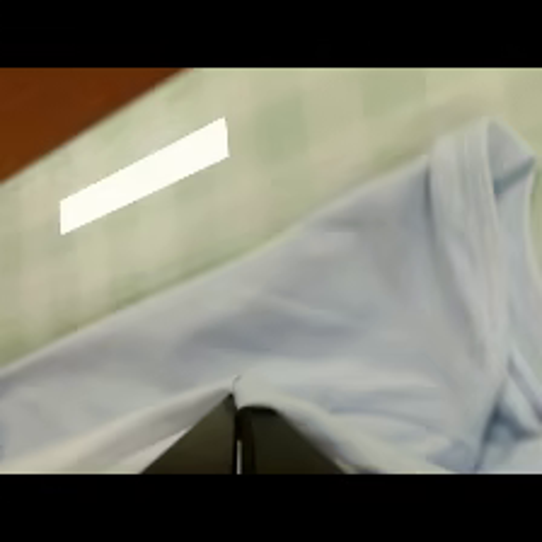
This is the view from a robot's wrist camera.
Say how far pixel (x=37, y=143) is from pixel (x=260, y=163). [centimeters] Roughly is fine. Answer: Around 26 cm
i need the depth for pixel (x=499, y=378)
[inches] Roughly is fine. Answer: Around 11 in
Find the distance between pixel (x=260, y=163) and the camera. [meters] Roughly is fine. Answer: Around 0.38 m
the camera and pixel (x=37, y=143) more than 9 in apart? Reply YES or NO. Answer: YES
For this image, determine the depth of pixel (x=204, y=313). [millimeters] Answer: Around 375 mm
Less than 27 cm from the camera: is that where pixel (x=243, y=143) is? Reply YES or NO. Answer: NO
